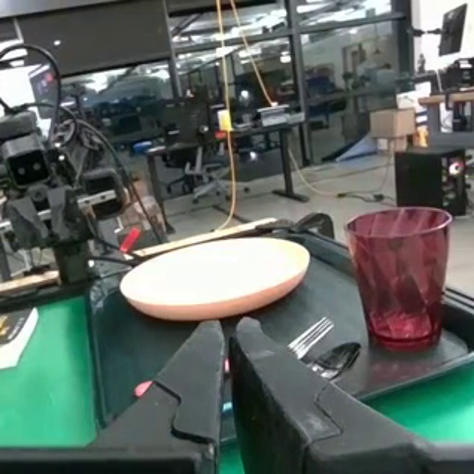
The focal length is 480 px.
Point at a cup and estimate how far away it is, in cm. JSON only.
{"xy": [397, 237], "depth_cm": 39.4}
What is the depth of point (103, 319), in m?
0.620
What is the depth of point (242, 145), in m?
5.262
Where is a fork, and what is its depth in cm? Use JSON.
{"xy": [318, 330], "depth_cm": 49.1}
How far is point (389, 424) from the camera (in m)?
0.061
